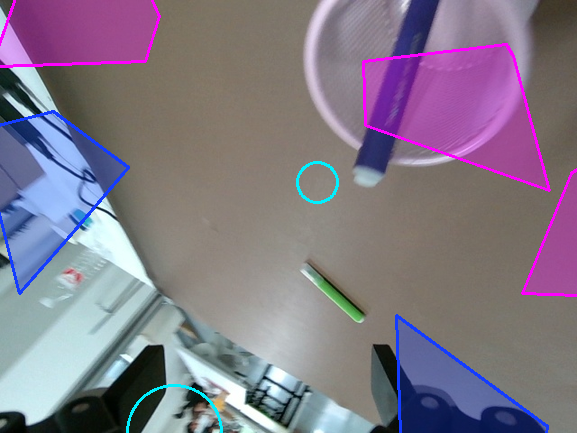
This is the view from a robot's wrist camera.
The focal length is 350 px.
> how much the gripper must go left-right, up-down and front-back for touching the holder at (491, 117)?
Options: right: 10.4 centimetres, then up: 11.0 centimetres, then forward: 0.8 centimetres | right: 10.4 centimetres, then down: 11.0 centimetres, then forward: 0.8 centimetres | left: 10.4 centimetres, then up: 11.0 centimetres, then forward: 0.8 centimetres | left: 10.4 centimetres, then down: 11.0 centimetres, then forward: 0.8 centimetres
right: 10.4 centimetres, then up: 11.0 centimetres, then forward: 0.8 centimetres
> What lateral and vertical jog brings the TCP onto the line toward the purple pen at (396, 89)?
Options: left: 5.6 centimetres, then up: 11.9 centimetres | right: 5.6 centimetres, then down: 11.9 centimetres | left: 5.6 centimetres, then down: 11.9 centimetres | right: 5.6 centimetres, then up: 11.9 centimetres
right: 5.6 centimetres, then up: 11.9 centimetres
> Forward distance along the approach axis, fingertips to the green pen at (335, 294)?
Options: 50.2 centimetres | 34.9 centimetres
34.9 centimetres
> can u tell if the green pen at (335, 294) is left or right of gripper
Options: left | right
right
